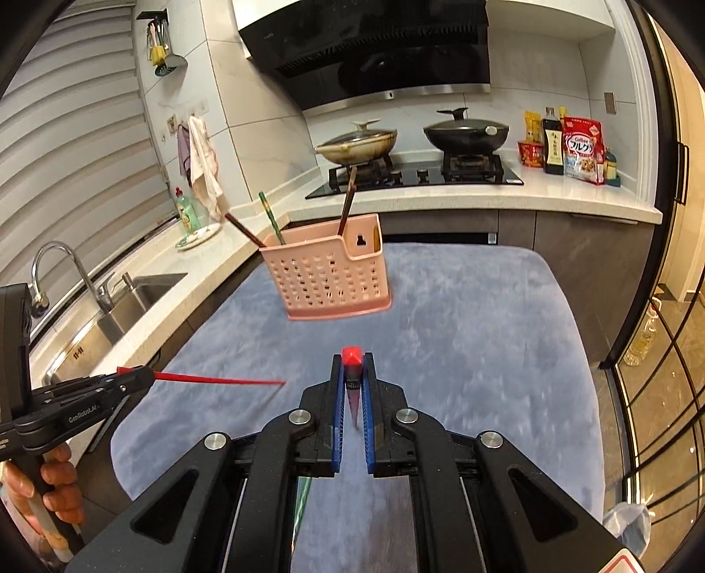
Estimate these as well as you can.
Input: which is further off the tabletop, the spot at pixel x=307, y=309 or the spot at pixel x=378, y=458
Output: The spot at pixel x=378, y=458.
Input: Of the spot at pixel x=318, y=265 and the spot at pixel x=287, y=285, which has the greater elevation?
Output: The spot at pixel x=318, y=265.
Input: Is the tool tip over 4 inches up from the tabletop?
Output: Yep.
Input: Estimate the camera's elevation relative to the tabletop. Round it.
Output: 12 inches.
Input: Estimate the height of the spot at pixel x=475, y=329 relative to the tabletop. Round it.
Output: 0 inches.
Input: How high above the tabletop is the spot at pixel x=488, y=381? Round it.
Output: 0 inches.
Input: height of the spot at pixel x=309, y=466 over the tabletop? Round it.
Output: 9 inches.
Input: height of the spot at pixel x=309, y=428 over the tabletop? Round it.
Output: 9 inches.
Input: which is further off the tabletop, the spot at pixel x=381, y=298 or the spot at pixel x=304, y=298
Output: The spot at pixel x=304, y=298.
